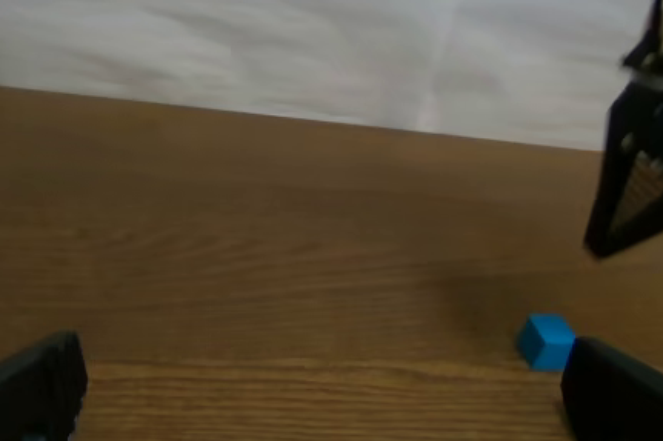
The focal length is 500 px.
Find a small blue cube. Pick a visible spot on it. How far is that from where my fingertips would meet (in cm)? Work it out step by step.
Where the fingertips would meet: at (319, 366), depth ≈ 9.6 cm
Small blue cube: at (546, 340), depth ≈ 33.2 cm
Forward = object depth − fingertip depth = 33.2 − 9.6 = 23.6 cm
Right of the fingertips ≈ 15.3 cm
Down from the fingertips ≈ 7.0 cm
Distance = √(forward² + right² + down²) = √(23.6² + 15.3² + 7.0²) = 29.0 cm
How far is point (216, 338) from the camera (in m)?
0.319
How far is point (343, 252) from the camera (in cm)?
41.9
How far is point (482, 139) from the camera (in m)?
0.693
